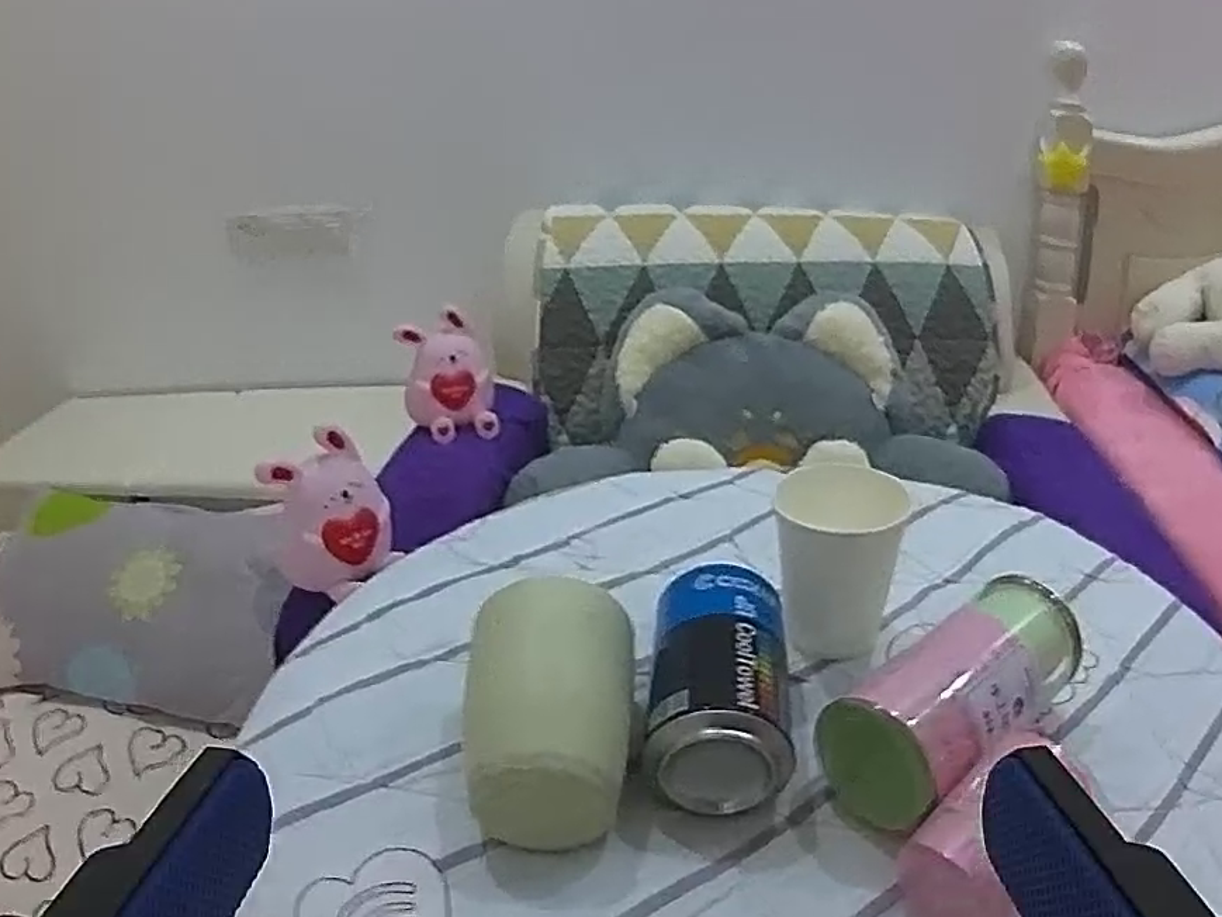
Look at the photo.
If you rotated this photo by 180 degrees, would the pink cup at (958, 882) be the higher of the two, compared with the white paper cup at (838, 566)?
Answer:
yes
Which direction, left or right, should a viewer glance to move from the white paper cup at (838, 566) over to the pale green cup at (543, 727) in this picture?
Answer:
left
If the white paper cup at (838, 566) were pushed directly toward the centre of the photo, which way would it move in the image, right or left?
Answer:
left
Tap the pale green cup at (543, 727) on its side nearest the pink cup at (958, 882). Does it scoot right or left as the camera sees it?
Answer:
left
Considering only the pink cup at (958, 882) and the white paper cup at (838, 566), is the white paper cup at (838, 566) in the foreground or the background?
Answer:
the background
